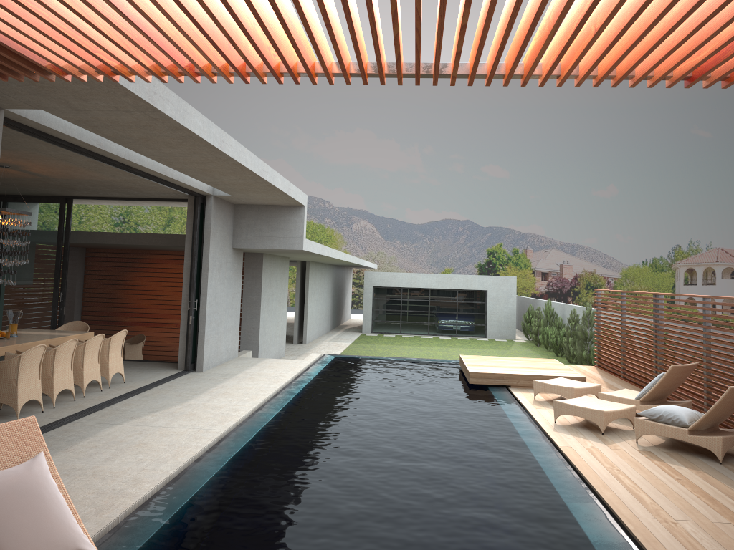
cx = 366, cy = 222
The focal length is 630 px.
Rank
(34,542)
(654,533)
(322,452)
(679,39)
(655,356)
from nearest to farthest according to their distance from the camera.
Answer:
(34,542), (679,39), (654,533), (322,452), (655,356)

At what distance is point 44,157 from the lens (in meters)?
8.43

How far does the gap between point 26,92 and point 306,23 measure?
3315mm

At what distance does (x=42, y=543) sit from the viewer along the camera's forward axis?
2.48 meters

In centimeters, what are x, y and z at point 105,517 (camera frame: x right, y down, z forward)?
(-194, 219, 468)

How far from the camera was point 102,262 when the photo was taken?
1656cm

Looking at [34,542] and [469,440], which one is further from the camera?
[469,440]

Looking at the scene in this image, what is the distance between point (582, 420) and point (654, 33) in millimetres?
6648

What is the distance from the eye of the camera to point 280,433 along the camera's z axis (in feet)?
24.1

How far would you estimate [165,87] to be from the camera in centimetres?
580

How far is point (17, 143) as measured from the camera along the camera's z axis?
7494 millimetres

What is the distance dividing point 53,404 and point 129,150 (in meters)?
3.41

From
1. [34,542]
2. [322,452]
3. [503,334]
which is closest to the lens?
[34,542]

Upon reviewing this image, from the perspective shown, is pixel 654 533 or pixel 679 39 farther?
pixel 654 533

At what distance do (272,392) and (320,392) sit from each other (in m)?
0.78

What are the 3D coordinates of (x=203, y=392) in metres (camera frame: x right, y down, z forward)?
(-2.49, 2.60, 9.62)

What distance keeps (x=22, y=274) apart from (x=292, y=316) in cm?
2554

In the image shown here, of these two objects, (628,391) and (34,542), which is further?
(628,391)

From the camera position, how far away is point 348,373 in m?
12.1

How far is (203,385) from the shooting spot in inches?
403

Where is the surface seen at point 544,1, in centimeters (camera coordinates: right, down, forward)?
(78, -97, 280)

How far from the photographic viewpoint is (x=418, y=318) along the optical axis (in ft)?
93.4

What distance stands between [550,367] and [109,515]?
9.10 m
